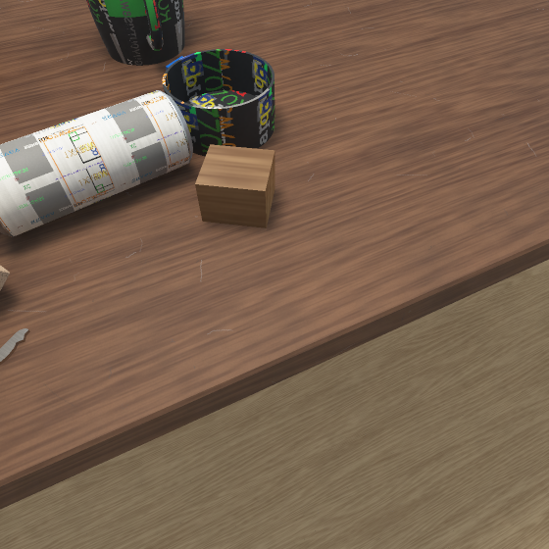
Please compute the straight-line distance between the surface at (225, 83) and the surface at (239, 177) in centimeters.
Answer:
15
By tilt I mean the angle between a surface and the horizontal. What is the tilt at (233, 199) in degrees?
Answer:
90
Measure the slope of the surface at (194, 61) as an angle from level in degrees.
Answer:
89
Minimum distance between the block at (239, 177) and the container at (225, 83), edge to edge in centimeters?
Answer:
3
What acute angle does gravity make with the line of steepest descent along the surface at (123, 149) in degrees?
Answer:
33
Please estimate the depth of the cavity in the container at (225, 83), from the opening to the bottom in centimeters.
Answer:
3
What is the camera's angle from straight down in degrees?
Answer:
37
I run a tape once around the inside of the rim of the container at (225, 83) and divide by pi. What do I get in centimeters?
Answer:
8
